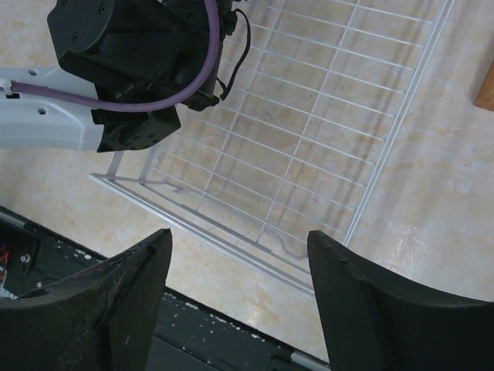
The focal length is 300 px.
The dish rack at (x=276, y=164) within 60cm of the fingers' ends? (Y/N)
Y

